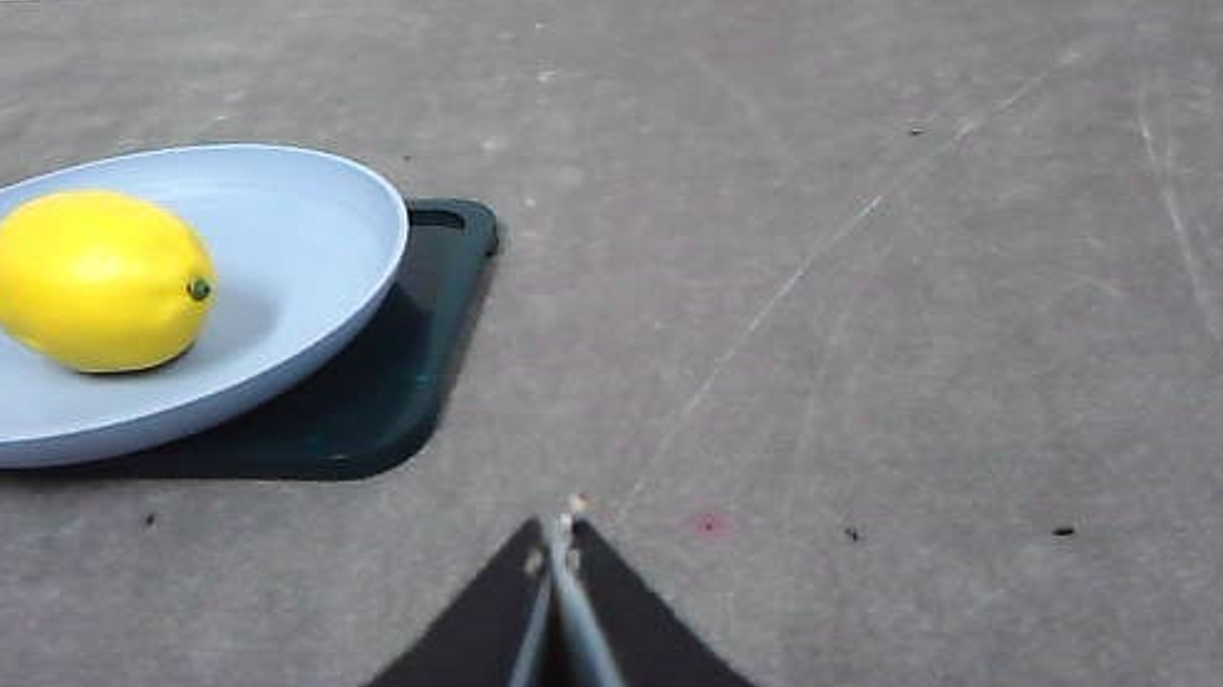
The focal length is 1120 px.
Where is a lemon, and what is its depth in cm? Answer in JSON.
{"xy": [97, 279], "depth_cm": 33.7}
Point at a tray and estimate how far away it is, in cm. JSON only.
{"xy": [363, 415], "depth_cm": 34.4}
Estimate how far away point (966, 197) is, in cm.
43.7
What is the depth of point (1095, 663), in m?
0.253
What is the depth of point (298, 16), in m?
0.708
